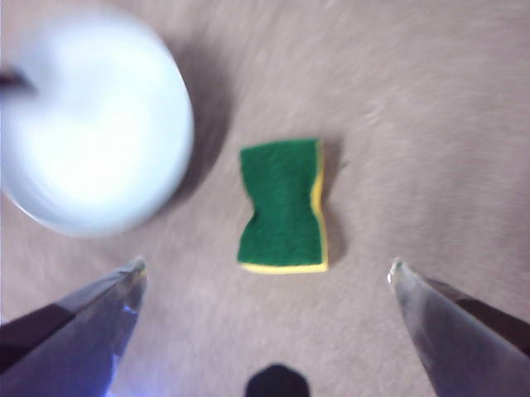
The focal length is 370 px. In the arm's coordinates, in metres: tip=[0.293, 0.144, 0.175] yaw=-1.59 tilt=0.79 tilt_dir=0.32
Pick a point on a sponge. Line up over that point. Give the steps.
Sponge: pixel (283, 206)
Going straight down, the gripper lands at: (338, 308)
Gap right in the picture ≈ -0.032 m
Gap up in the picture ≈ 0.070 m
Picture right, in the arm's axes = (cos(yaw), sin(yaw)) = (cos(-1.59), sin(-1.59)) = (-0.019, -1.000)
Picture up, in the arm's axes = (-sin(yaw), cos(yaw)) = (1.000, -0.019)
Move = gap right × picture right + gap up × picture up = -0.032 × (-0.019, -1.000) + 0.070 × (1.000, -0.019) = (0.071, 0.031) m
Target = tip + move = (0.293, 0.144) + (0.071, 0.031) = (0.364, 0.175) m
Length of the move = √(0.071² + 0.031²) = 0.077 m
Lined up to begin with (within 0.02 m)? 0.077 ≥ 0.02, so no
